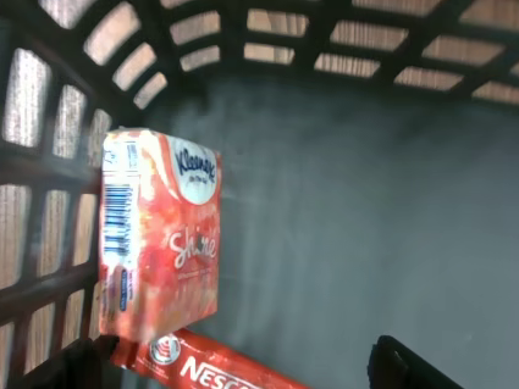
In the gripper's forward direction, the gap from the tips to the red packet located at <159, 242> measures 50 mm.
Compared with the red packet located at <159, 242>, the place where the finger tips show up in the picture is lower.
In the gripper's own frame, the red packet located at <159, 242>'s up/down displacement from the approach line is 4 mm up.
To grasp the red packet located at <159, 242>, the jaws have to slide left.
